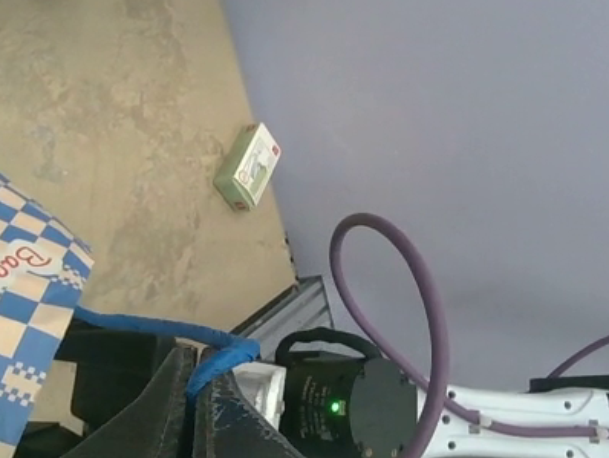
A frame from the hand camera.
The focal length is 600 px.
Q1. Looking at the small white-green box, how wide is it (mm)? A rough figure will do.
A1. 63 mm

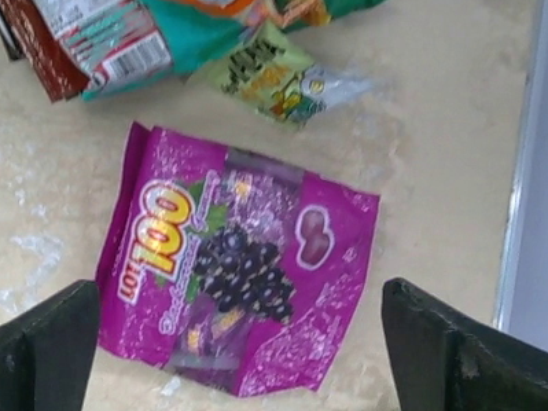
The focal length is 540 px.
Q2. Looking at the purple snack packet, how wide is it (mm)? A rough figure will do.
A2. 157 mm

